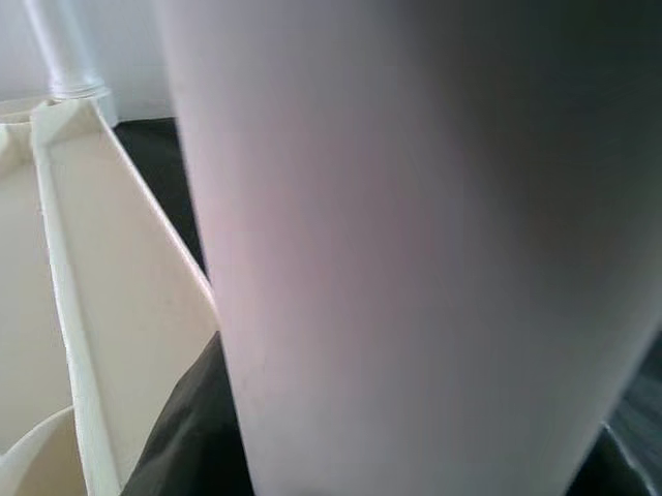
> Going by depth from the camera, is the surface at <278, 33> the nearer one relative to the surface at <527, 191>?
No
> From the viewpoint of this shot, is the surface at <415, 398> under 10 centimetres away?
Yes
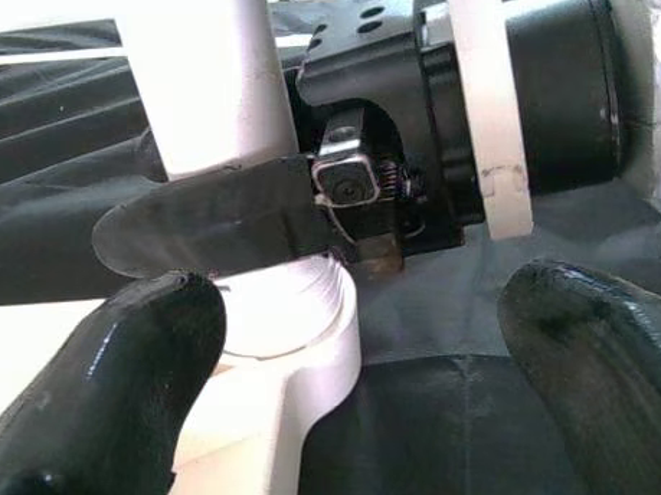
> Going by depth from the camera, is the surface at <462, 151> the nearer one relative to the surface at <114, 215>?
Yes
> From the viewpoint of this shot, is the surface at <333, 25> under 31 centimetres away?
Yes
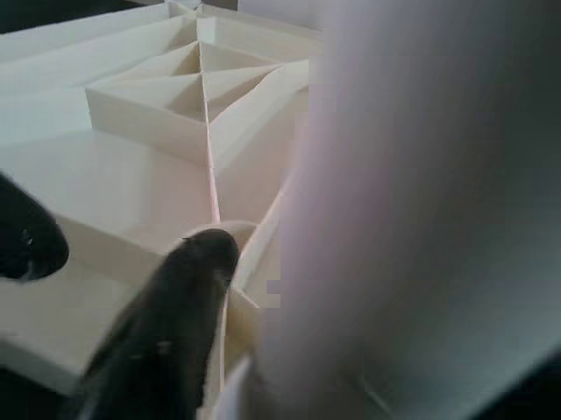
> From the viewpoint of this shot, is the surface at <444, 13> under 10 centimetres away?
Yes
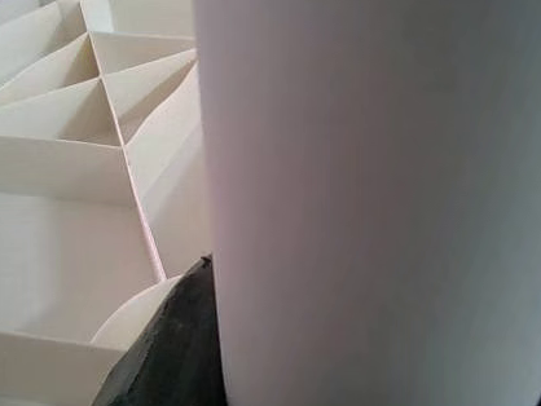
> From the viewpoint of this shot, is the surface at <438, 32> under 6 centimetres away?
Yes
